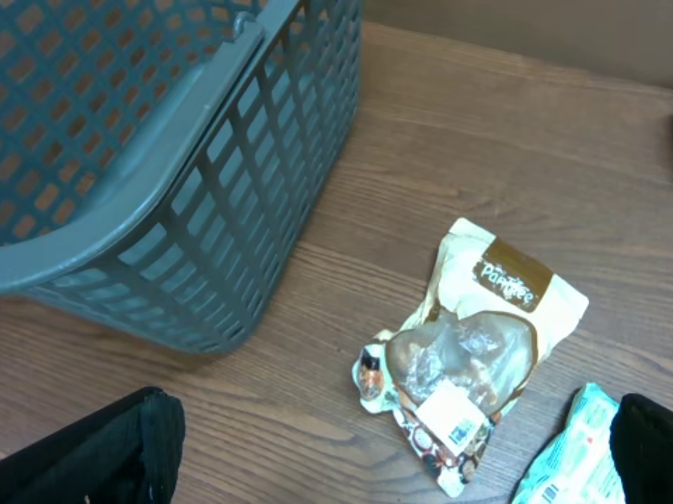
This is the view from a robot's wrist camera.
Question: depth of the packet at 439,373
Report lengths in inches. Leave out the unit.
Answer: 15.2

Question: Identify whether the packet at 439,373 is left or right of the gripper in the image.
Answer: right

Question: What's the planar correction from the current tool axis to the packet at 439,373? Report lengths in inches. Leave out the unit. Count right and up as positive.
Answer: 1.6, -7.4

